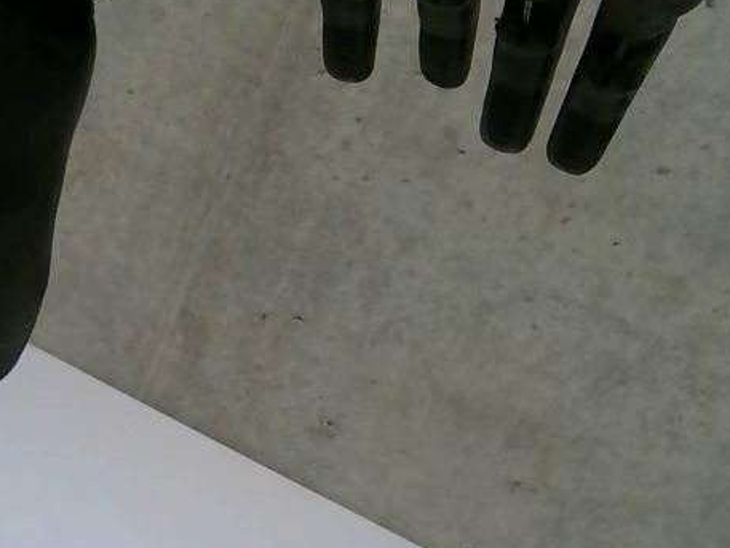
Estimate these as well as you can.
- How far from the camera would you say pixel (224, 365) is? I need it in inches. Number only.
= 26.9
- Give an estimate of the distance between pixel (561, 403) and pixel (277, 131). I need it in inches. Number only.
= 15.7
- Guess how far pixel (115, 128) is from the lens. I need it in inches. Number only.
= 27.0
- Where along the depth axis is pixel (277, 131), counting from the camera? I need it in inches. Number only.
= 26.0
- How far does the camera sit from pixel (56, 259)? I need it in inches. Number only.
= 27.8
- From the camera, how far is pixel (218, 267)? I need it in inches. Number only.
= 26.7
- What is the true 3D distance from pixel (224, 365) to pixel (218, 267)? I need it in inches. Number only.
= 4.2
- Check if pixel (561, 403) is closer to camera than pixel (150, 518). (yes/no)
= No
